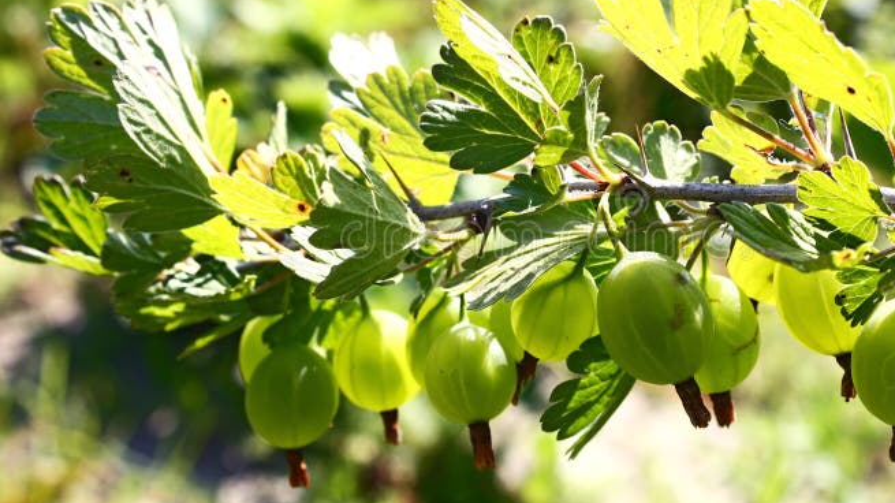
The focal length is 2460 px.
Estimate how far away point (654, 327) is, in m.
0.37
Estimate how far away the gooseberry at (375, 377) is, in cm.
42.0
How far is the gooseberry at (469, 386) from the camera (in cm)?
39.4
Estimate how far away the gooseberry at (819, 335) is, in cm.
39.6
